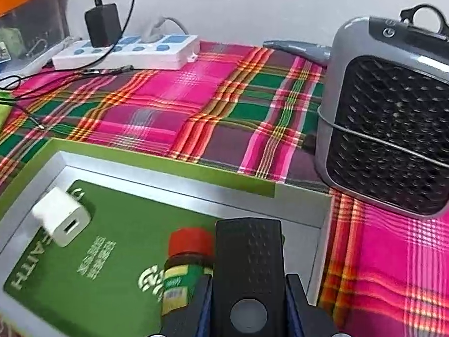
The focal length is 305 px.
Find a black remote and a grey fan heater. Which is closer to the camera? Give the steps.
Black remote: at (248, 296), depth ≈ 10.6 cm
Grey fan heater: at (407, 118), depth ≈ 15.4 cm
Depths: 10.6 < 15.4
Answer: black remote
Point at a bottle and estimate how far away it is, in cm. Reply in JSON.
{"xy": [188, 266], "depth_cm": 15.6}
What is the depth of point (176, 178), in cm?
21.2
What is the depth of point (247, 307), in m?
0.104
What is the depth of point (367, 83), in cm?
15.3
